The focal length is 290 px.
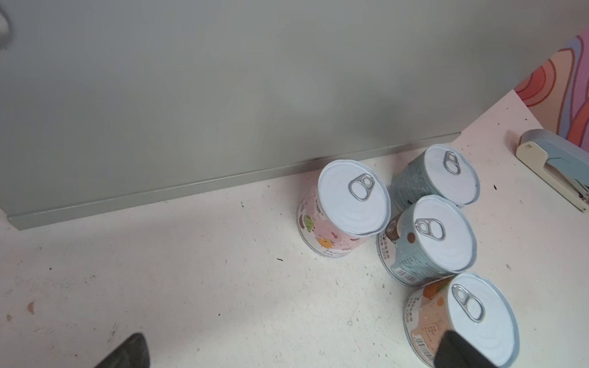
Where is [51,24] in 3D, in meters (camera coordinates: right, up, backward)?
(-0.101, 0.062, -0.121)

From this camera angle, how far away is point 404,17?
0.20 metres

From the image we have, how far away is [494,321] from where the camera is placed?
26.3cm

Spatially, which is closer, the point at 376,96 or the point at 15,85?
the point at 15,85

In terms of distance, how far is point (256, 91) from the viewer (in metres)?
0.20

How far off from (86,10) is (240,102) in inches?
3.87

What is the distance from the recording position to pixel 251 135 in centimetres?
24.3

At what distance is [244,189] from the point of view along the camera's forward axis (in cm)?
30.9

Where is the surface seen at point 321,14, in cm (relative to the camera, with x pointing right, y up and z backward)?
(1.5, 9.0, -16.8)

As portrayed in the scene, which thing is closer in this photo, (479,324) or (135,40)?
(135,40)

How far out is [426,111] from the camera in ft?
1.11

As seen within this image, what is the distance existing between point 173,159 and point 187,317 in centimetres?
12.1

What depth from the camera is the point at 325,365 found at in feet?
0.84

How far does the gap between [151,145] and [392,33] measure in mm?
184

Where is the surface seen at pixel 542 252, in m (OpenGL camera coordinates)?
(0.349, -0.090, -0.418)

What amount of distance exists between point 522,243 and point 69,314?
522mm

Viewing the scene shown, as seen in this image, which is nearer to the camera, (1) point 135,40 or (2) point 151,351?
(1) point 135,40

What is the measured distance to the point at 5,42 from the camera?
119 mm

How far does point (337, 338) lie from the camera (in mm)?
271

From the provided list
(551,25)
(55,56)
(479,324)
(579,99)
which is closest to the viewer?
(55,56)

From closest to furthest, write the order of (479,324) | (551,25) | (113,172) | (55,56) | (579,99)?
1. (55,56)
2. (113,172)
3. (479,324)
4. (551,25)
5. (579,99)

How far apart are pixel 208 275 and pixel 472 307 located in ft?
0.77

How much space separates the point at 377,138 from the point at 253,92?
0.641 ft
